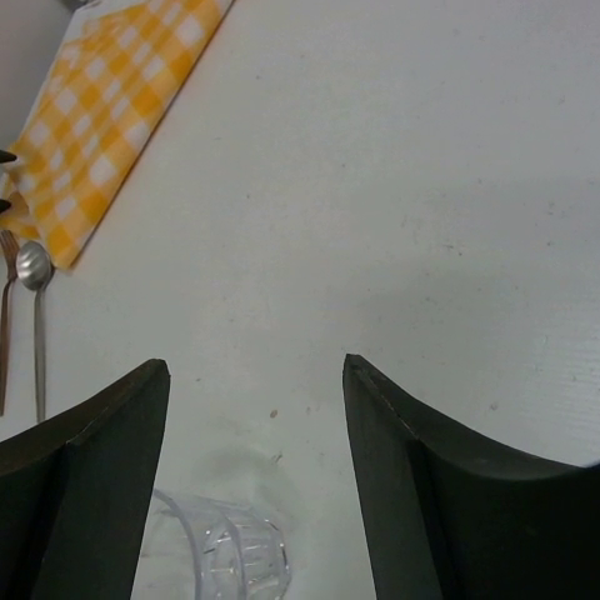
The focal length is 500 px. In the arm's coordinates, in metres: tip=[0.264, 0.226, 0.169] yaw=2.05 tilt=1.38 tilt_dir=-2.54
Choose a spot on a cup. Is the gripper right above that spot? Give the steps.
Cup: pixel (226, 550)
Going straight down, the gripper lands at: (412, 445)
Offset right in the picture ≈ -0.090 m
Offset up in the picture ≈ -0.048 m
Picture right, in the arm's axes = (cos(yaw), sin(yaw)) = (cos(2.05), sin(2.05)) = (-0.461, 0.887)
Picture up, in the arm's axes = (-sin(yaw), cos(yaw)) = (-0.887, -0.461)
Move = offset right * picture right + offset up * picture up = -0.090 * (-0.461, 0.887) + (-0.048) * (-0.887, -0.461) = (0.084, -0.058) m
New position = tip + move = (0.264, 0.226) + (0.084, -0.058) = (0.348, 0.168) m
Distance to move = sqrt(0.084^2 + (-0.058)^2) = 0.102 m
Lined up (within 0.02 m)? 0.102 >= 0.02, so no
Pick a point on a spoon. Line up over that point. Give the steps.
Spoon: pixel (36, 328)
Going straight down, the gripper lands at: (412, 445)
Offset right in the picture ≈ -0.353 m
Offset up in the picture ≈ 0.152 m
Picture right, in the arm's axes = (cos(yaw), sin(yaw)) = (cos(2.05), sin(2.05)) = (-0.461, 0.887)
Picture up, in the arm's axes = (-sin(yaw), cos(yaw)) = (-0.887, -0.461)
Move = offset right * picture right + offset up * picture up = -0.353 * (-0.461, 0.887) + 0.152 * (-0.887, -0.461) = (0.028, -0.383) m
New position = tip + move = (0.264, 0.226) + (0.028, -0.383) = (0.292, -0.157) m
Distance to move = sqrt(0.028^2 + (-0.383)^2) = 0.384 m
Lined up before moving (within 0.02 m)? 0.384 >= 0.02, so no
